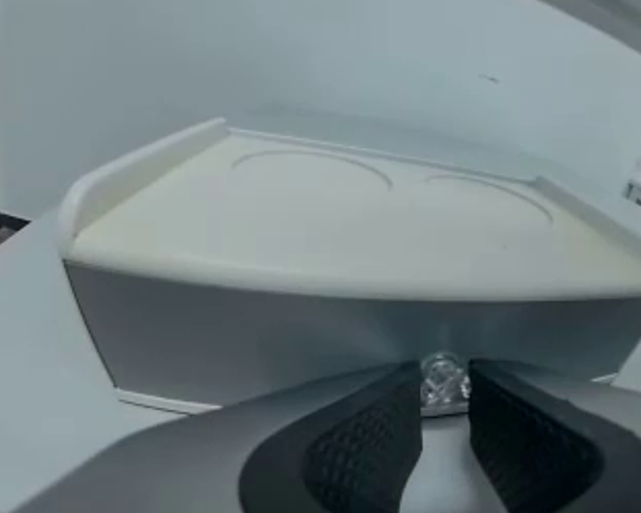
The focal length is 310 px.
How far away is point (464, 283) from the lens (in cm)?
8.9

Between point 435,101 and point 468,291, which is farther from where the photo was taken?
point 435,101

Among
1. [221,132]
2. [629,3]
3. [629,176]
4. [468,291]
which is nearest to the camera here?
[468,291]

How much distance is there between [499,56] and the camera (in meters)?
0.81

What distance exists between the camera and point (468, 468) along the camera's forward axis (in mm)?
95

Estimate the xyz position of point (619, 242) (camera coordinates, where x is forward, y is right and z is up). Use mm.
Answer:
(113, 154, 4)

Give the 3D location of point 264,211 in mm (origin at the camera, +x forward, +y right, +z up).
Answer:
(120, -21, 16)

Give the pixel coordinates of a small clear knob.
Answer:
[444, 375]

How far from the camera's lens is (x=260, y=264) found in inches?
3.63

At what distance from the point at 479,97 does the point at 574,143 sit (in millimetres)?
482

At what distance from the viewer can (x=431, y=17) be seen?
792 millimetres

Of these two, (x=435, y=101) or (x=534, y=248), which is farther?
(x=435, y=101)

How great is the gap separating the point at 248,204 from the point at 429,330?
0.08 meters

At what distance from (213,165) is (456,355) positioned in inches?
5.48

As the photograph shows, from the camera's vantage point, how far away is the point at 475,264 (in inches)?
3.79

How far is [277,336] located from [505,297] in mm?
73

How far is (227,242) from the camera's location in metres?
0.10

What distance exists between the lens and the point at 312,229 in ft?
0.36
